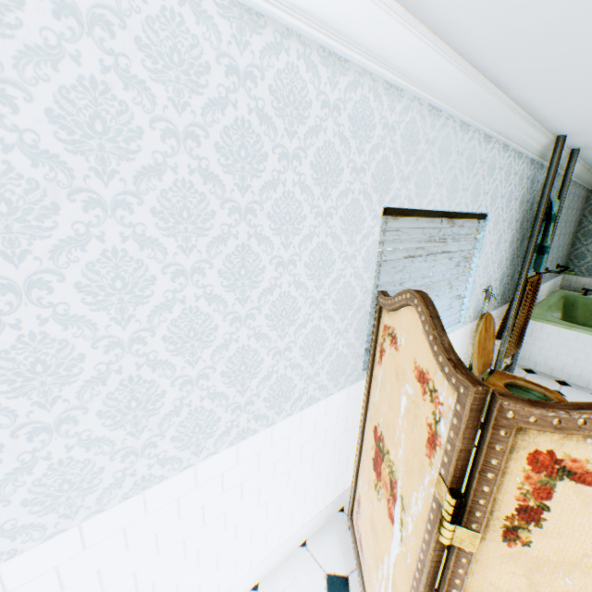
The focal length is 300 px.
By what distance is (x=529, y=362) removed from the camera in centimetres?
482

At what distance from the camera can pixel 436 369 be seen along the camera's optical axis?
1.08 meters

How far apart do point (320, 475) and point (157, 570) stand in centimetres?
109

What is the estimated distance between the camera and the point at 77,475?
104cm

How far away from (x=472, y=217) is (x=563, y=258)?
5.39 meters

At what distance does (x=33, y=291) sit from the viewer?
837 mm

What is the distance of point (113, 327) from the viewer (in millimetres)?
994

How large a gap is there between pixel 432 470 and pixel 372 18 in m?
1.83

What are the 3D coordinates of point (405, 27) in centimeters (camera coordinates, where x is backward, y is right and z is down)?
(-136, 50, -123)

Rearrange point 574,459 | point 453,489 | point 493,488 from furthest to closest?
point 453,489
point 493,488
point 574,459

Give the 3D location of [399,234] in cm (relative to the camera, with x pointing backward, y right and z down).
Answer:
(-202, 70, -42)

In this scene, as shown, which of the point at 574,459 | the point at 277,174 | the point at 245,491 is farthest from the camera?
the point at 245,491

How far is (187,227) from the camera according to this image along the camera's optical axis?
1.07 metres

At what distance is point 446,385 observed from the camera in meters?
1.00

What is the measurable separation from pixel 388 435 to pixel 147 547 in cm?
122

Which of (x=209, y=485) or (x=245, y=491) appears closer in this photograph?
(x=209, y=485)

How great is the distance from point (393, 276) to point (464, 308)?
1576 mm

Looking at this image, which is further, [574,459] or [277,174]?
[277,174]

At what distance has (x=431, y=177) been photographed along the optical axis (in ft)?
6.72

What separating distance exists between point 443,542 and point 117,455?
45.9 inches

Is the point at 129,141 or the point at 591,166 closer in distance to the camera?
the point at 129,141

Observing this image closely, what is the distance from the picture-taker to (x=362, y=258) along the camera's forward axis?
1.78m

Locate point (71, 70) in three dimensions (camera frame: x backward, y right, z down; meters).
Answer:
(-0.77, -0.59, -0.59)
